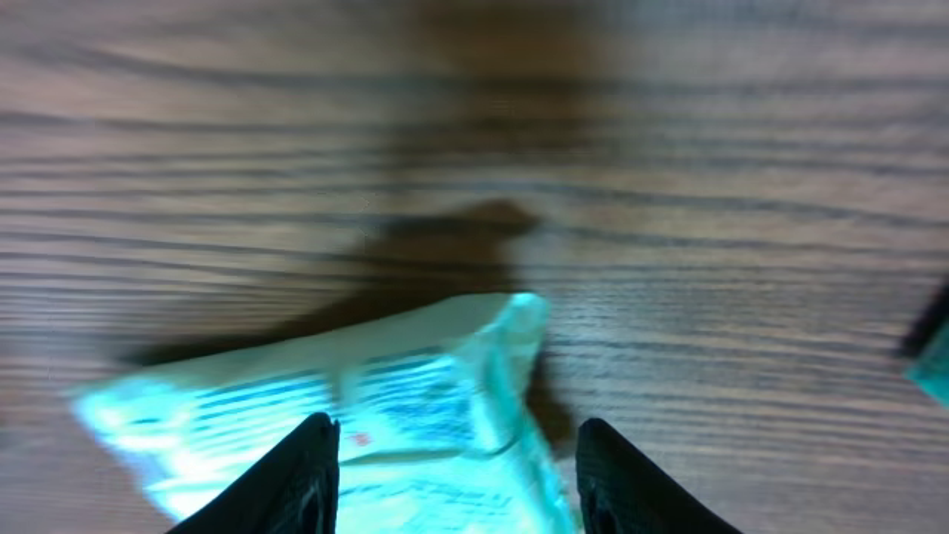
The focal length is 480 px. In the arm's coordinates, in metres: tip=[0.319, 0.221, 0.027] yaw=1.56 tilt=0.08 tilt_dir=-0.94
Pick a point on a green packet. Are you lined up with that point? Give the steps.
Green packet: at (417, 376)
Going straight down, the gripper lands at: (471, 421)
Offset right in the picture ≈ -0.011 m
Offset up in the picture ≈ 0.009 m
Picture right, in the arm's axes = (cos(yaw), sin(yaw)) = (cos(1.56), sin(1.56)) = (0.011, 1.000)
Picture up, in the arm's axes = (-sin(yaw), cos(yaw)) = (-1.000, 0.011)
Move = offset right × picture right + offset up × picture up = -0.011 × (0.011, 1.000) + 0.009 × (-1.000, 0.011) = (-0.009, -0.011) m
New position = tip + move = (0.319, 0.221) + (-0.009, -0.011) = (0.310, 0.210) m
Length of the move = √((-0.009)² + (-0.011)²) = 0.014 m
Lined up (within 0.02 m)? 0.014 < 0.02, so yes
